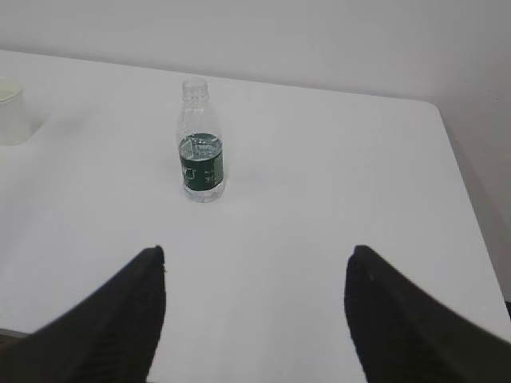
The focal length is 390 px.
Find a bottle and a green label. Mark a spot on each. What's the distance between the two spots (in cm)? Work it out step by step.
Bottle: at (197, 135), depth ≈ 49.2 cm
Green label: at (203, 175), depth ≈ 52.0 cm
Gap across the image ≈ 5.0 cm
Depth gap = 52.0 - 49.2 = 2.8 cm
Distance = sqrt(gap across the image^2 + depth gap^2) = sqrt(5.0^2 + 2.8^2) = 5.7 cm
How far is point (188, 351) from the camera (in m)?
0.40
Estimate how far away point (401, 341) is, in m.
0.08
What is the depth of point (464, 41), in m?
0.70
